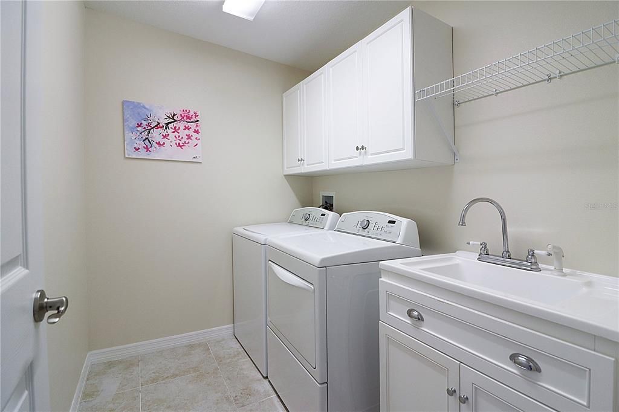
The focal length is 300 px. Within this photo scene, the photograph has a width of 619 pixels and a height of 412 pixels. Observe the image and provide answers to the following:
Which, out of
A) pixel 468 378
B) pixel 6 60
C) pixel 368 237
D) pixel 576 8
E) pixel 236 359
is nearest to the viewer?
pixel 6 60

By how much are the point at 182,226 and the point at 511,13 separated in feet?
8.26

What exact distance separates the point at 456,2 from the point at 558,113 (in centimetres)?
89

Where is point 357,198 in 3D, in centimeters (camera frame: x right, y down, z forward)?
(40, -6, 249)

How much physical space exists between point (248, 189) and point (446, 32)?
6.25 ft

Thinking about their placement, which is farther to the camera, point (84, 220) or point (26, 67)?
point (84, 220)

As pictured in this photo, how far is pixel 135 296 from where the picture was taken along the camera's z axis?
2.30 meters

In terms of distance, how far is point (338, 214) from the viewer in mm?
2535

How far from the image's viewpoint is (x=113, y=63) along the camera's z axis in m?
2.20

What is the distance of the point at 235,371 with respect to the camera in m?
2.10

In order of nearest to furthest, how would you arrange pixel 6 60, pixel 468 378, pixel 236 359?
pixel 6 60, pixel 468 378, pixel 236 359

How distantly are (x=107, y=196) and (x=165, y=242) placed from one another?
0.54m

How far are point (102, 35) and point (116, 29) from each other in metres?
0.11

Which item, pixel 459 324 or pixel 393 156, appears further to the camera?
pixel 393 156

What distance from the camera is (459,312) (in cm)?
101

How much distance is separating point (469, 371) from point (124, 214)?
2.37 metres

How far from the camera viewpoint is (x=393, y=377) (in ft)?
4.18

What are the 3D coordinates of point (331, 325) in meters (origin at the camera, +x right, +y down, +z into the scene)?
(0.10, 0.57, 1.41)

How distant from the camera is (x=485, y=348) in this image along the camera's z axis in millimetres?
935

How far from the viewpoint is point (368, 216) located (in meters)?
2.01

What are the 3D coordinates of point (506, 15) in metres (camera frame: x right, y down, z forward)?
(0.95, -0.92, 1.44)

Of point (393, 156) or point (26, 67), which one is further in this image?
point (393, 156)

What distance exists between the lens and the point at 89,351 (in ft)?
7.07
